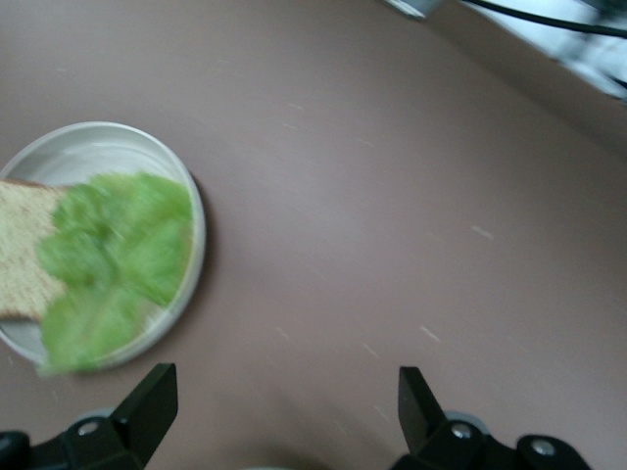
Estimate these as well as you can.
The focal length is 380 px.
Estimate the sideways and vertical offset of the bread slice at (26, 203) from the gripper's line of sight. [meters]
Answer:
left: 0.222 meters, up: 0.070 meters
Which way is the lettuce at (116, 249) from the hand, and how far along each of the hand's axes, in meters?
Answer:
left: 0.146 meters, up: 0.034 meters, forward: 0.141 meters
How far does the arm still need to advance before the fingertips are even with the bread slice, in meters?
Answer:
around 0.152 meters
